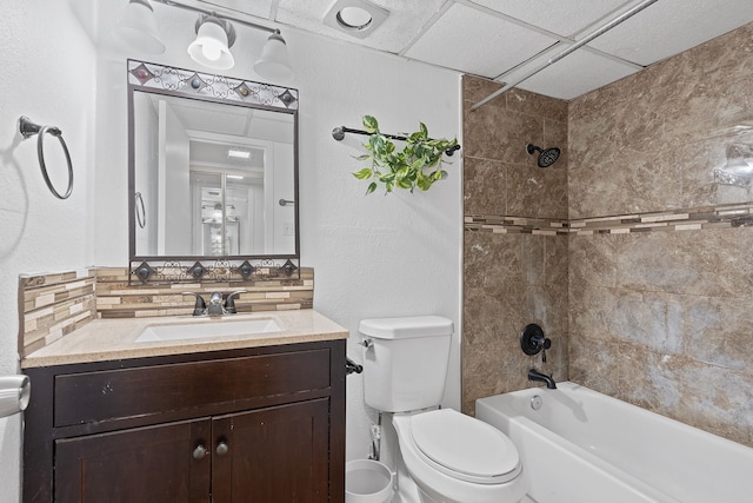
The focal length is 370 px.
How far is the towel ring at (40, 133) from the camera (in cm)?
95.3
